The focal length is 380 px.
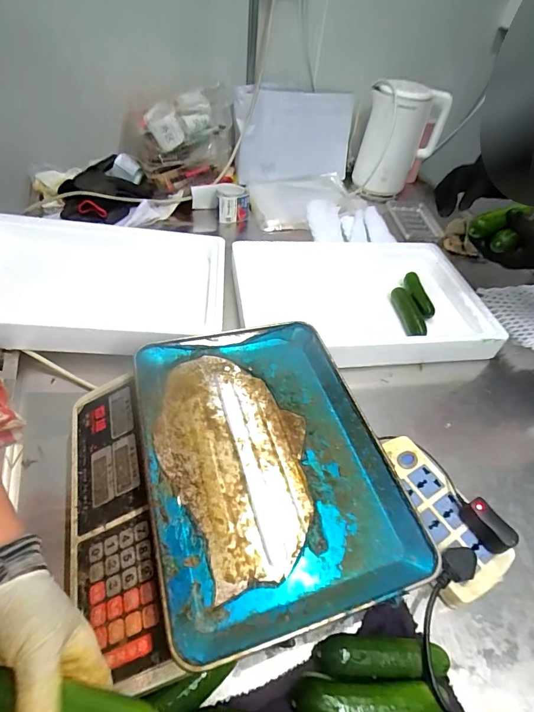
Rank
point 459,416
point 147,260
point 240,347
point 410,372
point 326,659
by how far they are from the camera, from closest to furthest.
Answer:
point 326,659, point 240,347, point 459,416, point 410,372, point 147,260

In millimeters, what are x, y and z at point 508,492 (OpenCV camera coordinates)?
(319, 180, 496)

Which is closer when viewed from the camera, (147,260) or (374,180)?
(147,260)

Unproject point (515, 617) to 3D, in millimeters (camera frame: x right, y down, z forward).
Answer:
(267, 281, 404)

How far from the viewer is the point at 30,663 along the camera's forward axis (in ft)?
0.73

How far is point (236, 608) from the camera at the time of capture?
12.00 inches

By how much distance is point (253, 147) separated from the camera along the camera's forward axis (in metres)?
0.97

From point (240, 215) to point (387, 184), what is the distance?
40.4cm

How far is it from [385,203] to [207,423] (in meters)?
0.88

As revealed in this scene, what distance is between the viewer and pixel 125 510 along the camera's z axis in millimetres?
382

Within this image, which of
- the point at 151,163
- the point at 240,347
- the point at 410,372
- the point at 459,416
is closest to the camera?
the point at 240,347

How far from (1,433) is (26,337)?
0.24 meters

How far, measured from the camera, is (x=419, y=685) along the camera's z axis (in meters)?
0.34

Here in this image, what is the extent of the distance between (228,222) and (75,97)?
1.389ft

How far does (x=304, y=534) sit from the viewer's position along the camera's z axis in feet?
1.14

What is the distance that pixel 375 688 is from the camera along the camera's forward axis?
0.33 metres

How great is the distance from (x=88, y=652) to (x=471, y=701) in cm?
35.7

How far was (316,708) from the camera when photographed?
322 mm

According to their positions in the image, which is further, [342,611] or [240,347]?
[240,347]

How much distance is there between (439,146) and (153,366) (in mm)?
1110

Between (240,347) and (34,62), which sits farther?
(34,62)

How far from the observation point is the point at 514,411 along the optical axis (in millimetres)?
597

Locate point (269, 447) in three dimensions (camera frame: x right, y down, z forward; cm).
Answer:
(0.3, 9.9, 40.4)
